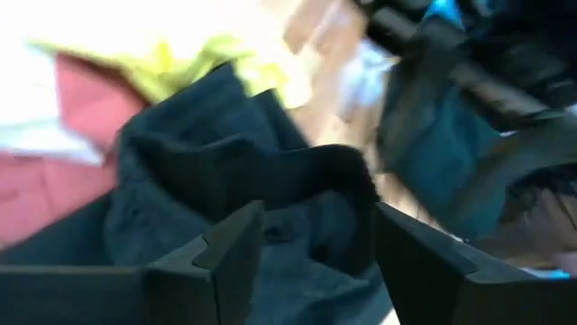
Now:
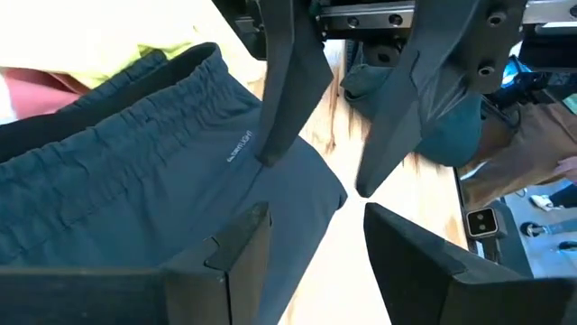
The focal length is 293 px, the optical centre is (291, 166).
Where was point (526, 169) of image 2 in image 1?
[525, 251]
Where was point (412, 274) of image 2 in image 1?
on the gripper
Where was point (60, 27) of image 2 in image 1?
[127, 23]
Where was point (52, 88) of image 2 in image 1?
[99, 81]
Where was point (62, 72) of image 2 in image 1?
[114, 68]
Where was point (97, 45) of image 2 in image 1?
[158, 49]
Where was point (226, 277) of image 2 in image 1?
on the gripper
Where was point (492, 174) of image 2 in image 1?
[490, 247]
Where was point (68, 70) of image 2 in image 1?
[120, 68]
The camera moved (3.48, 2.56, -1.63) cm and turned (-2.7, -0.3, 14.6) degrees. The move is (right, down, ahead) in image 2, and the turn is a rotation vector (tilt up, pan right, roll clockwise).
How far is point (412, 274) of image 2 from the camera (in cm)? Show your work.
In image 1: it moves with the camera, so can't triangulate
Estimated depth: about 7.0 cm
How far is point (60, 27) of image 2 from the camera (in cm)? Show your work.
In image 1: (127, 23)
Lens distortion: small
With the camera's turn undone = (127, 23) rotated by (2.7, 0.3, -14.6) degrees = (93, 53)
Parallax in x = 93 - 60 = 33 px
Pixels from centre = 93 - 291 = -198 px
Depth = (focal length * move right - pixels from centre * move ahead) / parallax = (293 * 3.48 - (-198) * (-1.63)) / 33 = (1019.64 - 322.74) / 33 = 696.9 / 33 = 21.1 cm
